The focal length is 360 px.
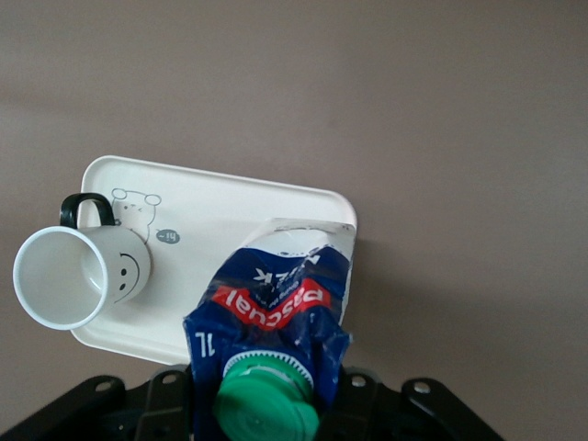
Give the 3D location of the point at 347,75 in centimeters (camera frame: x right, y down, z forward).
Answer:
(5.3, -15.1, 36.5)

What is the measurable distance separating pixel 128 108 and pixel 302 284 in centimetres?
35.7

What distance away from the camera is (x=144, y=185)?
1.292 ft

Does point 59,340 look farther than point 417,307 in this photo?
Yes

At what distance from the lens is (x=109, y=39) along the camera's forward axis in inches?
15.46

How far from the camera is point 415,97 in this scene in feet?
1.18

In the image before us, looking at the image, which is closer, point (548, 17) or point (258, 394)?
point (258, 394)

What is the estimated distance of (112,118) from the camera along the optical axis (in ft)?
1.30

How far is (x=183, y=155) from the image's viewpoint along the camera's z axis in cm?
39.0

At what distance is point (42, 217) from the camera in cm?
41.4

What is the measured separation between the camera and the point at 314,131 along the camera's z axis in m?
0.37

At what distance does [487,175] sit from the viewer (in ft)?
1.17

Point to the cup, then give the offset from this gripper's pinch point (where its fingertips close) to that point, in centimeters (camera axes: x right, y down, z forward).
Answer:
(82,276), offset (-22.5, 0.0, 22.5)

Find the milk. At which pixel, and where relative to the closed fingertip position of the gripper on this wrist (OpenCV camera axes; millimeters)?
(276,299), offset (3, -31, -33)

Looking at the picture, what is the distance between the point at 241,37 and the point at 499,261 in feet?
1.17

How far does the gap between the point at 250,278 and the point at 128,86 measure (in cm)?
35.2

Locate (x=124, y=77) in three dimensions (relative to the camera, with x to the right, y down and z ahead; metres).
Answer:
(-0.192, -0.161, 0.393)

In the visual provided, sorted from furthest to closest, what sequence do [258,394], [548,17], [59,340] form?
[59,340] > [548,17] > [258,394]

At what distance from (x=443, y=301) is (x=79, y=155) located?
0.43 meters
